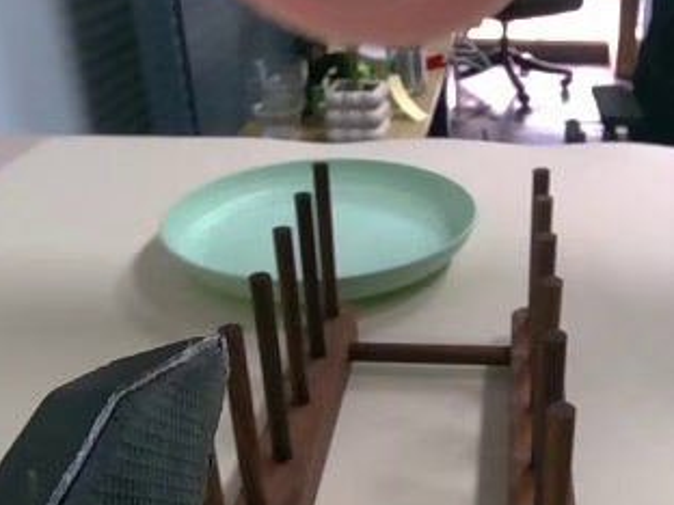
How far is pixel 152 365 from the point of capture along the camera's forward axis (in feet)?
0.288

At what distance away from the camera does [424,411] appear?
372 mm

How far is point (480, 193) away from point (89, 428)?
0.554m

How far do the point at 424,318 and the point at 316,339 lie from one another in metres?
0.085

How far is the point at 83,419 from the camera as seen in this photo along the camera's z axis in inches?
2.99

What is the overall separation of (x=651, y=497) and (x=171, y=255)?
11.85 inches

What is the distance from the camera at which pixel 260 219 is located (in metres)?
0.577

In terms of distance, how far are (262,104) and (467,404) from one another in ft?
2.999

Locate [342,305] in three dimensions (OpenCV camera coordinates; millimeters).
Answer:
(4, 27, 426)

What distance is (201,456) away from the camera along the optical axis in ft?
0.311

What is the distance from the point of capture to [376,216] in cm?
57.3

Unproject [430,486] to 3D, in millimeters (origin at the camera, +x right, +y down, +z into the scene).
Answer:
(36, 91, 326)

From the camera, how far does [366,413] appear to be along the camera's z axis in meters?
0.373

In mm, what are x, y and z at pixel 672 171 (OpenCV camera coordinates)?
(259, -63, 637)

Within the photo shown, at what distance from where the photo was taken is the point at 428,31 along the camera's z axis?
35.5 cm

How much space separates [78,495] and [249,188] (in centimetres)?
55.3

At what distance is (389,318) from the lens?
452 millimetres

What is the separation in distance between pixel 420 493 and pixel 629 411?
0.106 metres
